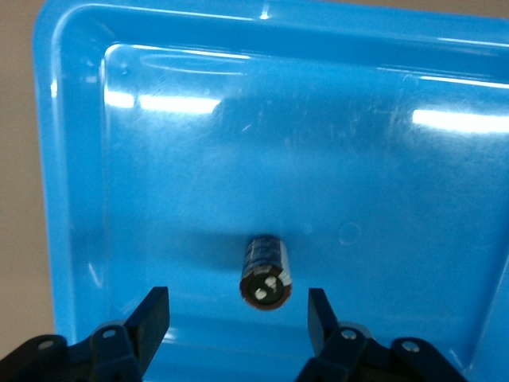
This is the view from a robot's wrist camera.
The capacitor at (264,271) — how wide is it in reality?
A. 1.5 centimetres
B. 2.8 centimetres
B. 2.8 centimetres
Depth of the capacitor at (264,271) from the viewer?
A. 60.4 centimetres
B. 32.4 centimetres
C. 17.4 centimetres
C. 17.4 centimetres
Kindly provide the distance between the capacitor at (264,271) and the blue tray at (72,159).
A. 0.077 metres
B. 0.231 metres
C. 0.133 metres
C. 0.133 metres
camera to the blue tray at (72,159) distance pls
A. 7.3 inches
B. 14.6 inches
A. 7.3 inches
